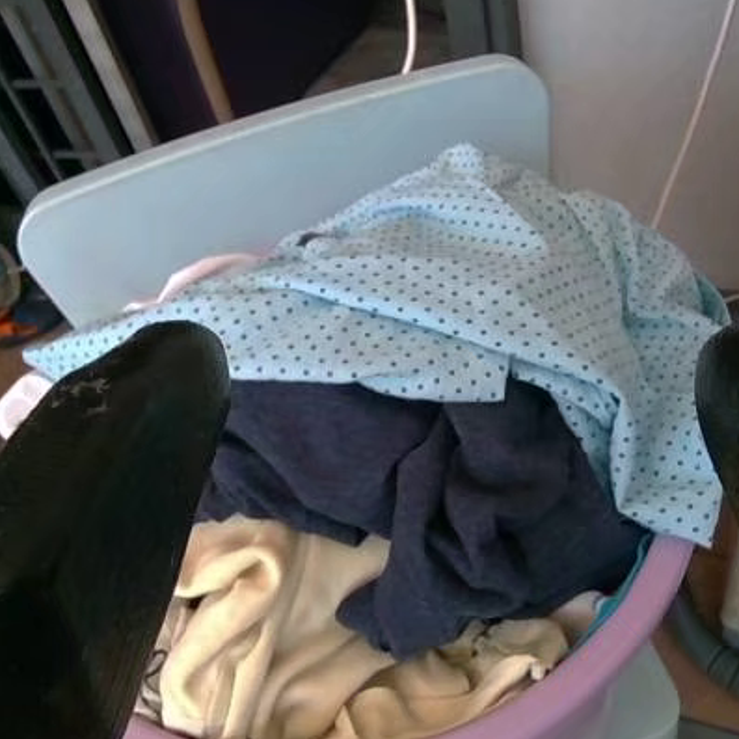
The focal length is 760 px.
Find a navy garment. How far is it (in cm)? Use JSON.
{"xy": [447, 497], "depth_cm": 27.5}
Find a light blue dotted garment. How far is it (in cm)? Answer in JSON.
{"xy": [468, 291], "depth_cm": 29.6}
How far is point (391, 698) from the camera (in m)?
0.288
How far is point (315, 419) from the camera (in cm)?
29.0
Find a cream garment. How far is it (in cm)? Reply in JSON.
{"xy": [280, 652], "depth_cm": 28.8}
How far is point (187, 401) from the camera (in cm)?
8.7
